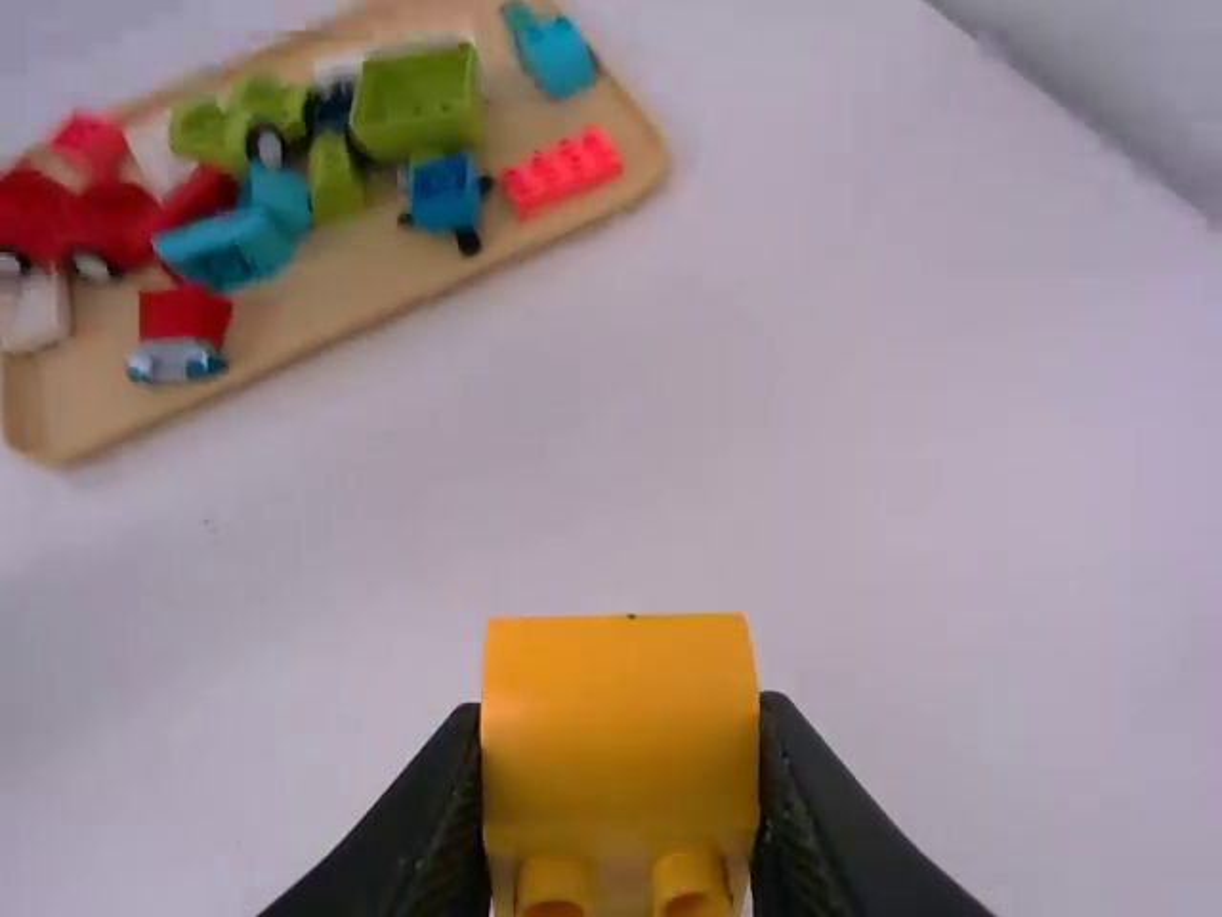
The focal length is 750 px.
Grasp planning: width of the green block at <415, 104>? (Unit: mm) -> About 70 mm across.
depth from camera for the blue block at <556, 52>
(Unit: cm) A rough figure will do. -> Around 43 cm.
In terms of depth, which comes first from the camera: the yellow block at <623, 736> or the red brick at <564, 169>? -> The nearer one is the yellow block.
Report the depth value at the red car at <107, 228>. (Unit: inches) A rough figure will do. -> 17 in, roughly.
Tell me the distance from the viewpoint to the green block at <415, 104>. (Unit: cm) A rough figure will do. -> 42 cm.
